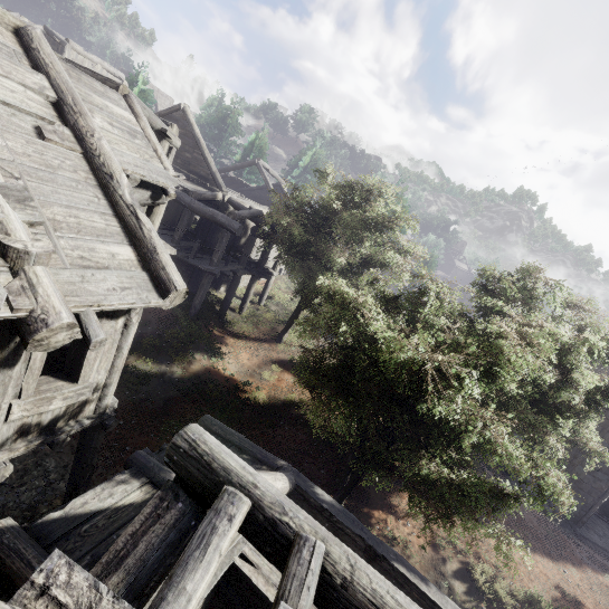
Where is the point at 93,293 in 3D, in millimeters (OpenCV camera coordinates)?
(-2855, -148, 4663)

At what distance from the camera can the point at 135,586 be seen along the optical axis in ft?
8.11

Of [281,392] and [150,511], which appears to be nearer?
[150,511]

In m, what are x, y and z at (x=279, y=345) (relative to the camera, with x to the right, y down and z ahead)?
(-1.37, 2.25, 19.17)

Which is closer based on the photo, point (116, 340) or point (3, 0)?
point (116, 340)

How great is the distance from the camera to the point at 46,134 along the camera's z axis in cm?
566

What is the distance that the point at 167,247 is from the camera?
30.0ft

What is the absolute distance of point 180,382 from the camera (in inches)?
535

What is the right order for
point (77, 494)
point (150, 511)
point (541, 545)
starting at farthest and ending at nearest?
point (541, 545) > point (77, 494) > point (150, 511)

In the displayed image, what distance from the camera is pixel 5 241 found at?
3.88 metres

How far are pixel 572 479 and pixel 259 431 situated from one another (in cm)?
1626

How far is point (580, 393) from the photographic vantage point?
9.71m

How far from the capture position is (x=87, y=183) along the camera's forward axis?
592cm

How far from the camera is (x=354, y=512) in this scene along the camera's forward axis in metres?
11.3

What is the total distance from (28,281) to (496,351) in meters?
7.68

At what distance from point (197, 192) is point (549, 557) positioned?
20693 millimetres

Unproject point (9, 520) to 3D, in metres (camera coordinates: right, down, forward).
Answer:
(-3.99, 2.91, 4.51)

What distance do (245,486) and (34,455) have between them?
386 inches

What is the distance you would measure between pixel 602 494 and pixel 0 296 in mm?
23745

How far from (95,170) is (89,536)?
5903mm

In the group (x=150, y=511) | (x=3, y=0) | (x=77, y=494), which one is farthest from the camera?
(x=3, y=0)

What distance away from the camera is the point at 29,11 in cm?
5906

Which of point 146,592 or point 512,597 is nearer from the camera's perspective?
point 146,592
